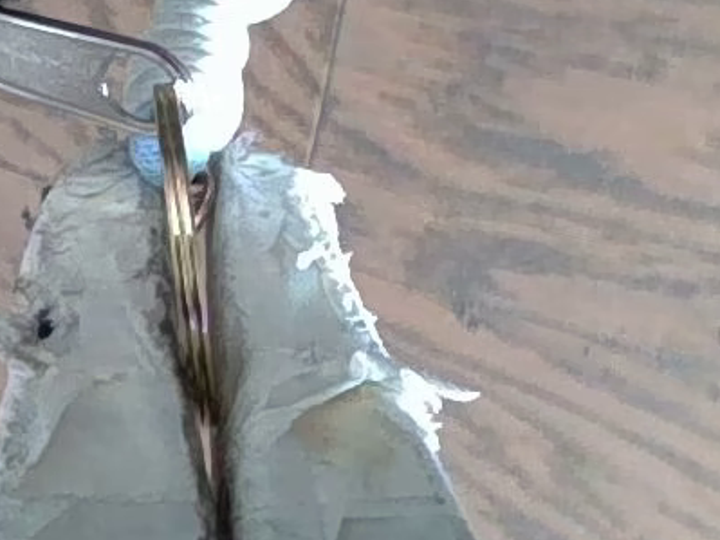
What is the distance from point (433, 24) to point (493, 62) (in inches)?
0.60

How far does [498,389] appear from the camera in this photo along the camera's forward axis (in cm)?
30.2

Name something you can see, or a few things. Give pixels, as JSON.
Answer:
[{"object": "metal key ring", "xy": [186, 271]}]

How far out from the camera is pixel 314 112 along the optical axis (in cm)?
27.8

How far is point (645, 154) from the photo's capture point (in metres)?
0.270

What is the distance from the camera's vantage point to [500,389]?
0.303 metres

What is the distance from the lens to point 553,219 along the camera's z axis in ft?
0.920

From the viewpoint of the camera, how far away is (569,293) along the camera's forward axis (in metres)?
0.288

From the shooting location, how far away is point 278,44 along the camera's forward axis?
0.894 feet

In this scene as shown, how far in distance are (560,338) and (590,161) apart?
45 mm

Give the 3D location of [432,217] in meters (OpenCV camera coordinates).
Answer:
(0.015, -0.012, 0.285)

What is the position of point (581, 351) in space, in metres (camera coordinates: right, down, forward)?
(0.050, 0.019, 0.294)

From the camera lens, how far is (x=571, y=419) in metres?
0.303
